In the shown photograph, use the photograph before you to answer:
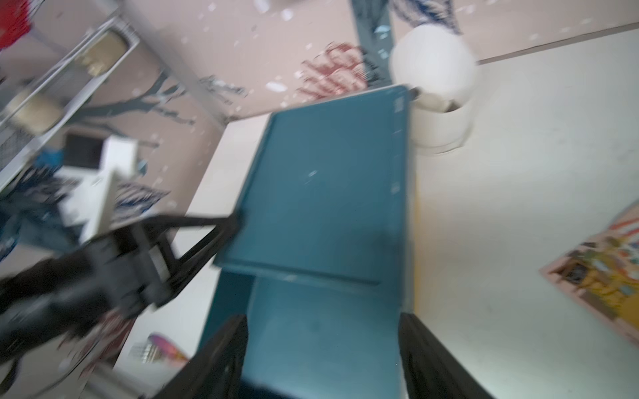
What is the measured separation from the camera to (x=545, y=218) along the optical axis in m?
0.323

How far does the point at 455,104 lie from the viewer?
37.1 centimetres

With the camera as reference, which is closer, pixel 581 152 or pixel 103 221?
pixel 103 221

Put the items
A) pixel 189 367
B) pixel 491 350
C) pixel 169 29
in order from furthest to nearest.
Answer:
1. pixel 169 29
2. pixel 491 350
3. pixel 189 367

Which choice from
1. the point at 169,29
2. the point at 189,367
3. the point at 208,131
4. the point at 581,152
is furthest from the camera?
the point at 208,131

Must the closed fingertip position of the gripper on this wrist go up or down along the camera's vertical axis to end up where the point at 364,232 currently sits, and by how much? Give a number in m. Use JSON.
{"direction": "up", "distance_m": 0.024}

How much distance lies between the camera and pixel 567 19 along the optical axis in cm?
46.9

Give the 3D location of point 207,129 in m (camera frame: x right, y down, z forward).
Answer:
(-0.413, -0.237, 0.829)

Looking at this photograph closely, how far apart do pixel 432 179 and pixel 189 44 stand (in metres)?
0.747

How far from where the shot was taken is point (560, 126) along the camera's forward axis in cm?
37.5

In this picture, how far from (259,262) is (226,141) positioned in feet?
2.053

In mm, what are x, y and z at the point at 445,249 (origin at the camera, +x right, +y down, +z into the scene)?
(200, 75, 354)

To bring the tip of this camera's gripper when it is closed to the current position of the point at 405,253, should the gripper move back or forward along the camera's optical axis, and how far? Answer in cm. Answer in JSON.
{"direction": "forward", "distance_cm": 7.7}

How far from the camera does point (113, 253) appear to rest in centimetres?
16.5

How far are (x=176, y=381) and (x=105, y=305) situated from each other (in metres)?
0.166

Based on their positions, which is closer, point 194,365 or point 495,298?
point 194,365

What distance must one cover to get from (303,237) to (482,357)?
0.279 metres

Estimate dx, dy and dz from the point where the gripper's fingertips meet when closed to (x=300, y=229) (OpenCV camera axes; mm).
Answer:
(-19, -23, 117)

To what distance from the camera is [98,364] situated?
51.9 cm

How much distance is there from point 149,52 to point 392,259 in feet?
2.818

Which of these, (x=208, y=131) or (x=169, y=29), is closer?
(x=169, y=29)

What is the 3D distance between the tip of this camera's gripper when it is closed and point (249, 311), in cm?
29.8

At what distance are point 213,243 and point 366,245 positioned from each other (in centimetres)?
14.4

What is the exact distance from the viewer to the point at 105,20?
55.8cm

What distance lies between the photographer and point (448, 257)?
348 mm

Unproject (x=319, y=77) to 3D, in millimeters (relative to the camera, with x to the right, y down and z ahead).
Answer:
(0, -340, 674)

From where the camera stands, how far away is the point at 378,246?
179 mm
